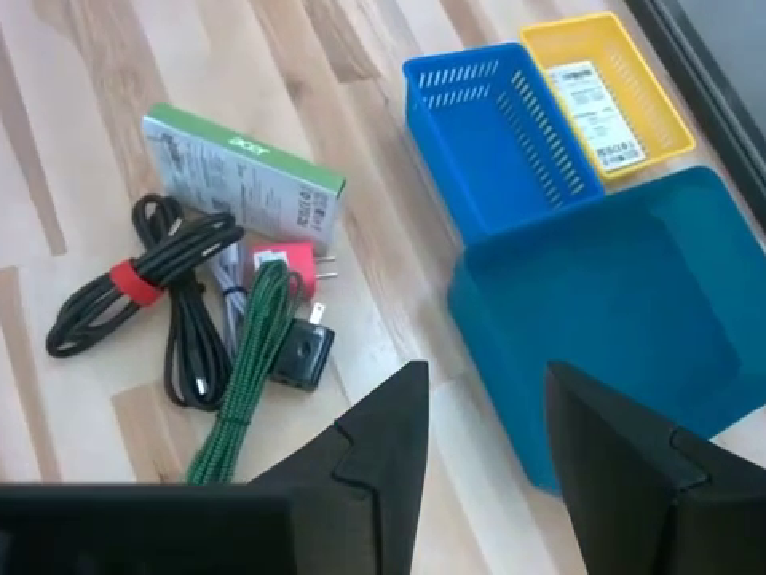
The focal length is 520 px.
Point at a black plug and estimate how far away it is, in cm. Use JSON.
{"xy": [300, 360], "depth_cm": 32.2}
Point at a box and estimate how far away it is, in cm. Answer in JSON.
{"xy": [225, 173], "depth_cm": 31.6}
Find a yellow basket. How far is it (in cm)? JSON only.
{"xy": [588, 39], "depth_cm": 48.2}
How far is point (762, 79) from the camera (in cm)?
210.0
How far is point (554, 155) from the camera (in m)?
0.431
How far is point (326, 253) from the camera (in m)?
0.378
